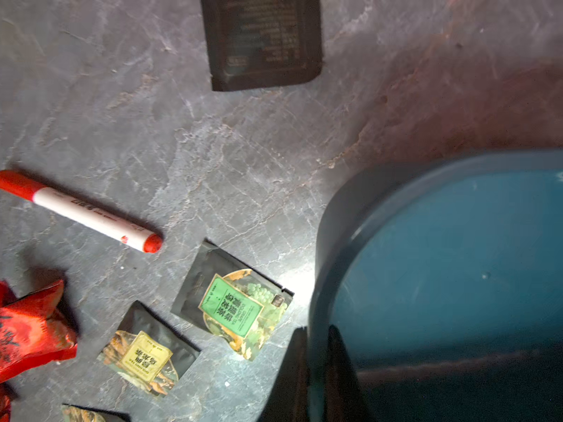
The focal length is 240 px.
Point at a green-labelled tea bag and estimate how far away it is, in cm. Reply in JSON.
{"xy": [229, 301], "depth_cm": 21.1}
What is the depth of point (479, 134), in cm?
16.1
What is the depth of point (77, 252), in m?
0.224
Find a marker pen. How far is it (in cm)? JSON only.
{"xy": [81, 216], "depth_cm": 19.6}
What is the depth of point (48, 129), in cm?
19.7
